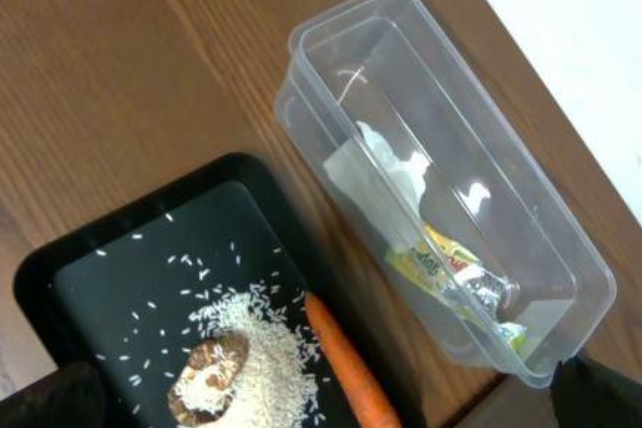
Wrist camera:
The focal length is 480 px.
Judging by the wrist camera, the tool tip reaches alignment with the carrot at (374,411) by moving down.
Taken left-right from the claw, the carrot is located 1.4 inches right.
Projected onto the approach axis, the distance from the fingertips to the carrot comes to 7.6 inches.
